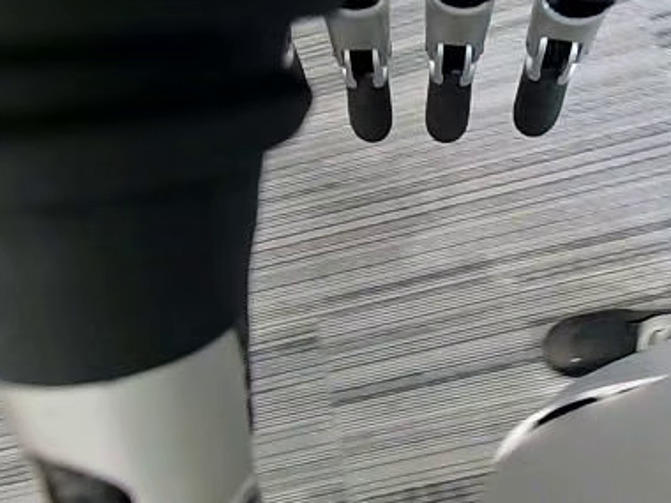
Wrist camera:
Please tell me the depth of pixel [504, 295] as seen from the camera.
55.5 centimeters from the camera.
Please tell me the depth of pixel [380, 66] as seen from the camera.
16.7 centimeters from the camera.
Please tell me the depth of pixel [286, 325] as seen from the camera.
60.3 centimeters from the camera.
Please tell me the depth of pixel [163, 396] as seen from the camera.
7.5 centimeters from the camera.
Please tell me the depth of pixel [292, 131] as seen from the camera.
6.8 centimeters from the camera.
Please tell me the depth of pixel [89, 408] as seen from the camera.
7.3 centimeters from the camera.
